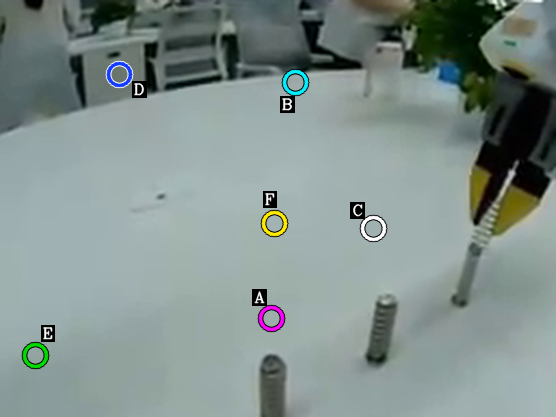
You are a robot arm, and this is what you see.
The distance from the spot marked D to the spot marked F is 2703 mm.
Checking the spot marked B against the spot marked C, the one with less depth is the spot marked C.
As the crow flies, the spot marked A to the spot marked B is 974 mm.
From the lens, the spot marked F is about 510 mm away.
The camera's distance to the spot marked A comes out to 368 mm.
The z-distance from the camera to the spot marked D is 2824 mm.
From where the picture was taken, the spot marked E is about 326 mm away.
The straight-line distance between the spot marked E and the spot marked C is 370 mm.
